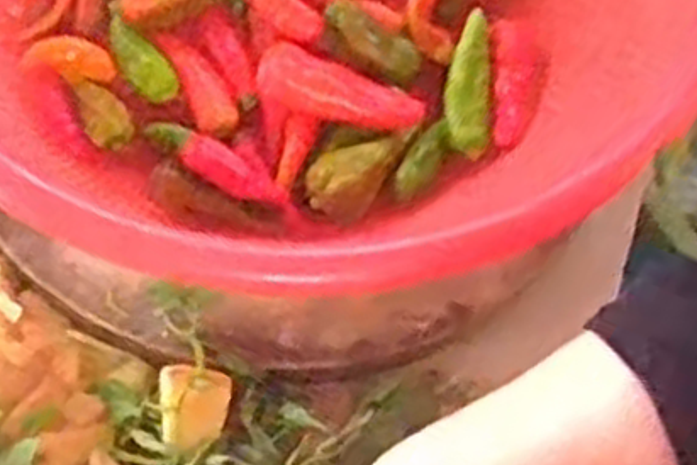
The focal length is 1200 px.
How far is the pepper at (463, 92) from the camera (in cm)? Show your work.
Endpoints: (473, 10), (472, 159)
Actual span ≈ 7.8 cm
Span in pixels = sqrt((473 - 472)^2 + (159 - 10)^2) = 149 px
Depth = focal length * actual span / span in pixels = 1200 * 7.8 / 149 = 62.8 cm
